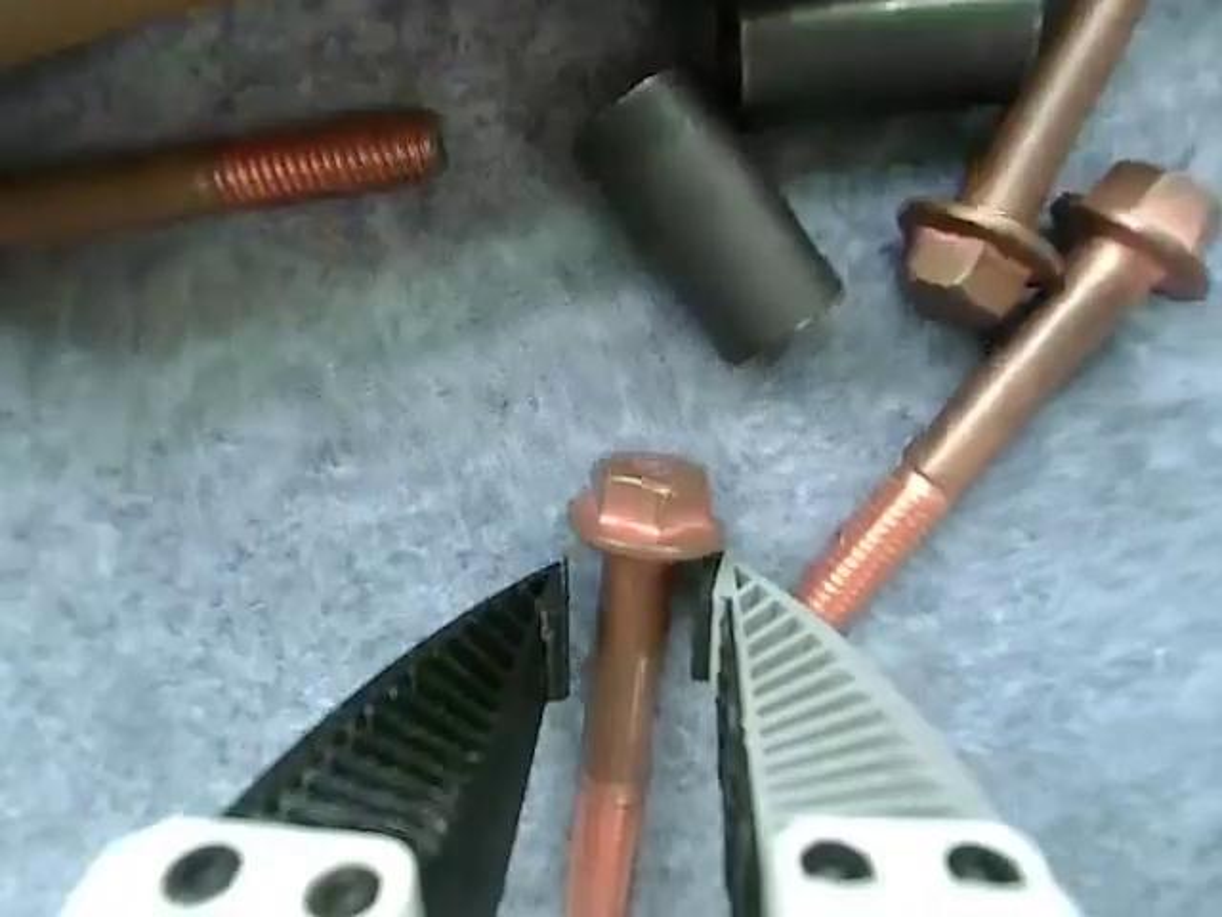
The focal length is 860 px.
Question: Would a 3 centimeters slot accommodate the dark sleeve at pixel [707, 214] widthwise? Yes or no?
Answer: yes

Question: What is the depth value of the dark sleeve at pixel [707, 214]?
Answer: roughly 9.1 centimeters

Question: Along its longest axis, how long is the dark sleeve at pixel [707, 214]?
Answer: roughly 3.1 centimeters

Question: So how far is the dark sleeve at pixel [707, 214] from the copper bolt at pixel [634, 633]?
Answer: roughly 5.2 centimeters

